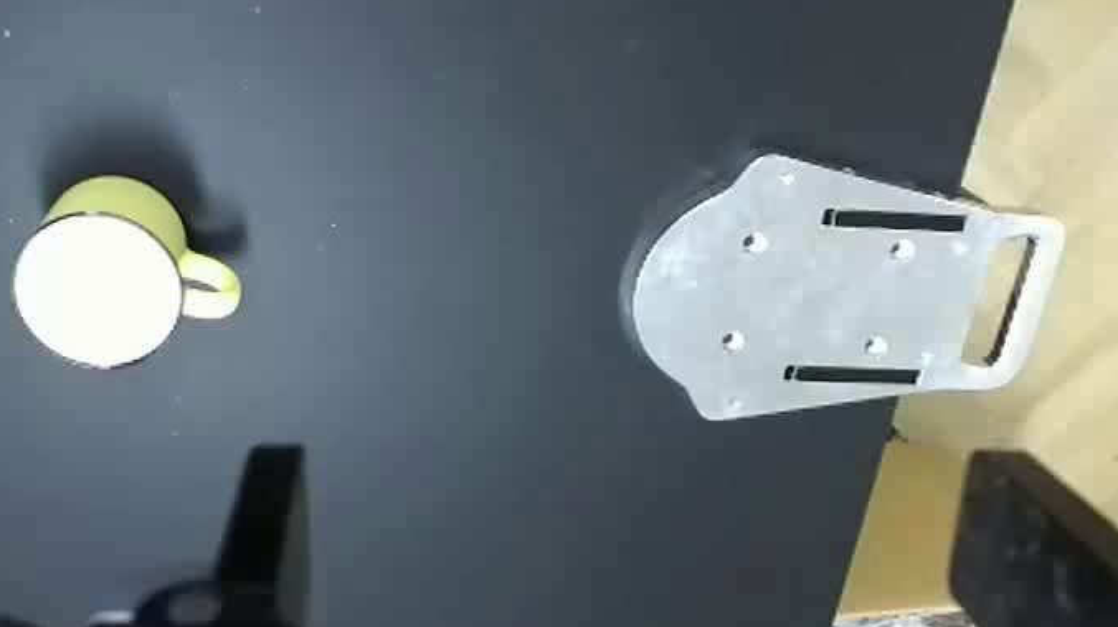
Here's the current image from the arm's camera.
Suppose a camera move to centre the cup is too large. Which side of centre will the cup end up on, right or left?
right
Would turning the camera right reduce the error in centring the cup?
no
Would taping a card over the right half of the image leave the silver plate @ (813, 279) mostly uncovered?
no
